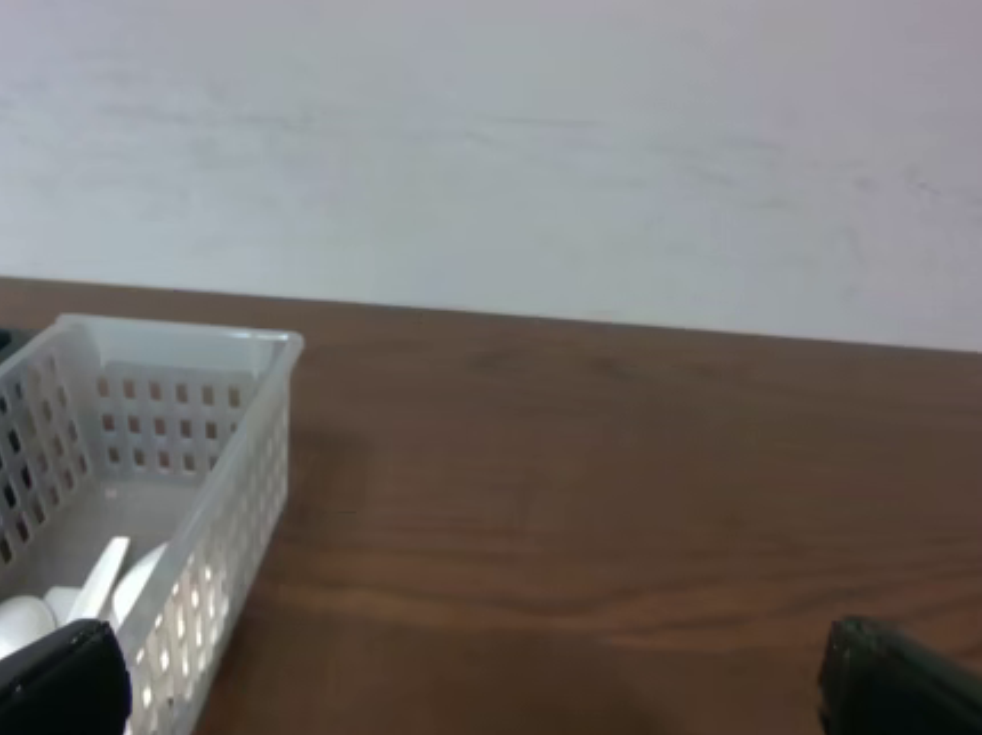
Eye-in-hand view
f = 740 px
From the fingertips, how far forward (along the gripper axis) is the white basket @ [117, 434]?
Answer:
27 centimeters
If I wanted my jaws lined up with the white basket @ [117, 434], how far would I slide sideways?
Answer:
Left by 18 centimeters
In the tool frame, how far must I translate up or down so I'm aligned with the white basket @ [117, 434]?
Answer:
Down by 10 centimeters
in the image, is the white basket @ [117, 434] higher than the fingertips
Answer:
Yes
